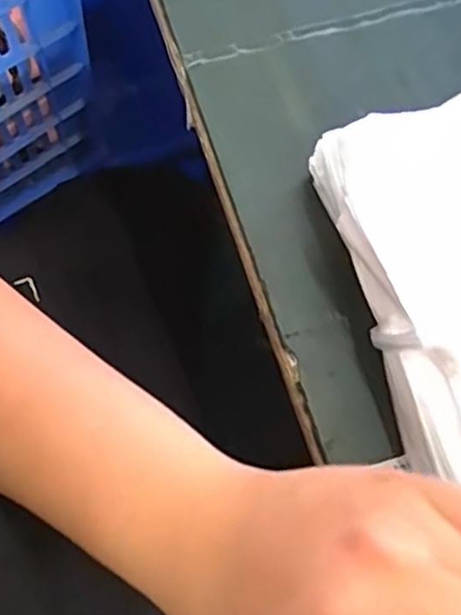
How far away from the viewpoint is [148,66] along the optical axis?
1.14 m

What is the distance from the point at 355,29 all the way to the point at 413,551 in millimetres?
336

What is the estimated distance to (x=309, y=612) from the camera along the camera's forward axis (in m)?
0.21

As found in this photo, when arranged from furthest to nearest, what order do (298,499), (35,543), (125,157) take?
(125,157)
(35,543)
(298,499)

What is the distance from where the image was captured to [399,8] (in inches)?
17.53

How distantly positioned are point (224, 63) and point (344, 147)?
118 millimetres

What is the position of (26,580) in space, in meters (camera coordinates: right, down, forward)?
(-0.089, 0.118, 0.293)

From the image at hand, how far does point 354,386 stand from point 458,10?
0.26 metres

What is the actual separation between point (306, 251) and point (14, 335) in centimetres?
18.1

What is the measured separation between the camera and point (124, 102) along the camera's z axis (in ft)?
3.90

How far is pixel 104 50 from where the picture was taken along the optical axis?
1.10 meters

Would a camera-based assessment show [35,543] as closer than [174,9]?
Yes

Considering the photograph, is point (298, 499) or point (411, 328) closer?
point (298, 499)

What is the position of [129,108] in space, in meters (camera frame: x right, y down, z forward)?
(-0.184, -0.361, 1.196)

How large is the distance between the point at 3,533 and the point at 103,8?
943 millimetres

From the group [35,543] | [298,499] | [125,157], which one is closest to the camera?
[298,499]

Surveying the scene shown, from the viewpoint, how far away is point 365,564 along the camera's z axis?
8.46 inches

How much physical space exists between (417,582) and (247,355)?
1.981 feet

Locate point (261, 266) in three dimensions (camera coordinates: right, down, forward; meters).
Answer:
(0.017, -0.024, 0.395)

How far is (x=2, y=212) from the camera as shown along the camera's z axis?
0.75m

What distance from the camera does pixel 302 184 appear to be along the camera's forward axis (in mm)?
412

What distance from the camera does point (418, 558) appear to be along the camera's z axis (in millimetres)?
217
